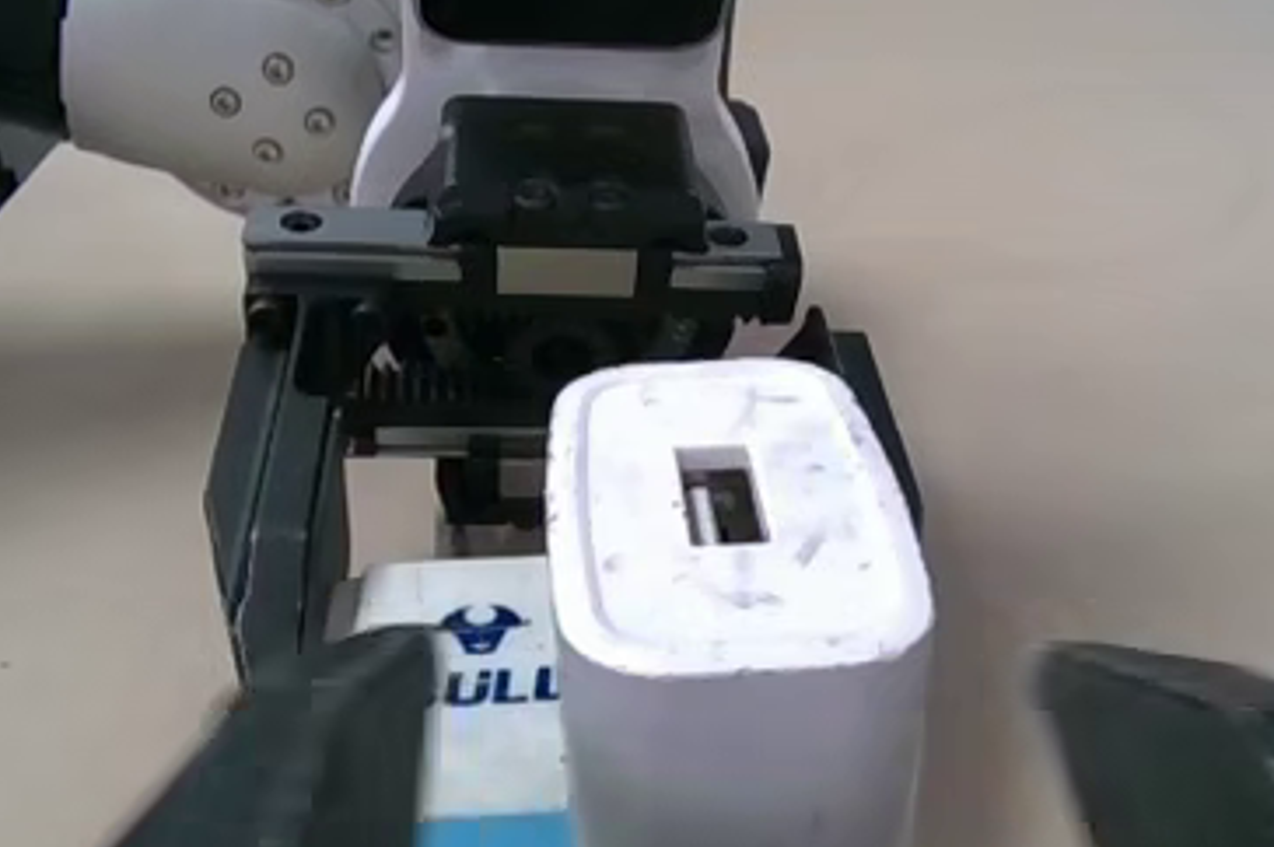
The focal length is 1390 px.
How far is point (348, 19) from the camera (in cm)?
24.7
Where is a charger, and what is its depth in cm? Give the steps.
Pixel: (736, 757)
Endpoints: (568, 765), (921, 741)
Size in the image = √((921 − 568)² + (765 − 741)²) = 354 px
Physical size ≈ 2.3 cm
Depth = focal length × physical size ÷ size in the image = 1390 × 2.3 ÷ 354 = 9.0 cm
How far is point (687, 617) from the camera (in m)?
0.09
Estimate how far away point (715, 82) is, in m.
0.19
